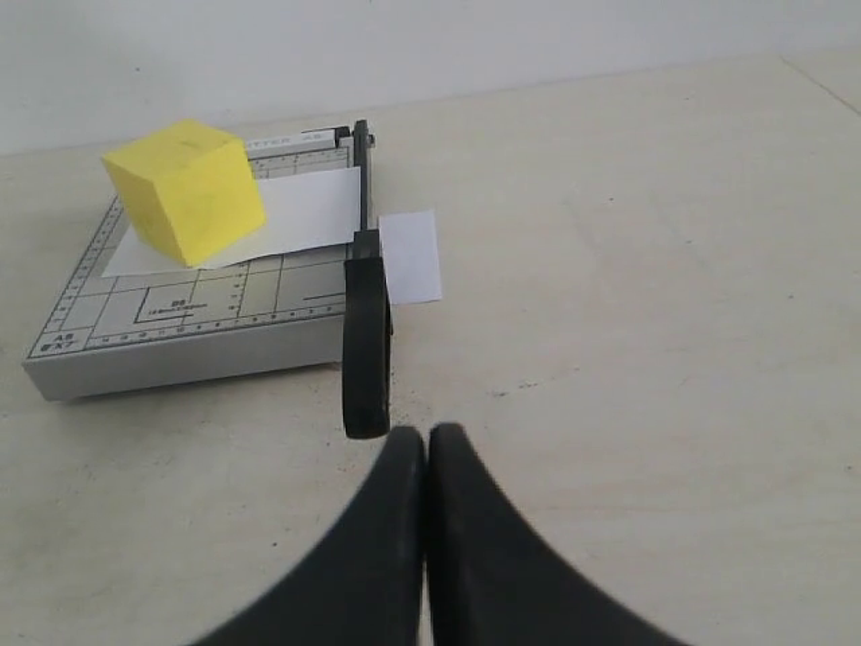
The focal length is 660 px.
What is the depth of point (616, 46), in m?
0.653
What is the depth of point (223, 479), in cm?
32.7
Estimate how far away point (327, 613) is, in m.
0.064
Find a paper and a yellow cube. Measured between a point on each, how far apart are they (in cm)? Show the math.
Paper: at (312, 207), depth ≈ 44.7 cm
Yellow cube: at (183, 181), depth ≈ 38.2 cm
Difference in the image plane ≈ 6.3 cm
Depth difference = 44.7 − 38.2 = 6.5 cm
Straight-line distance = √(difference in the image plane² + depth difference²) = √(6.3² + 6.5²) = 9.1 cm
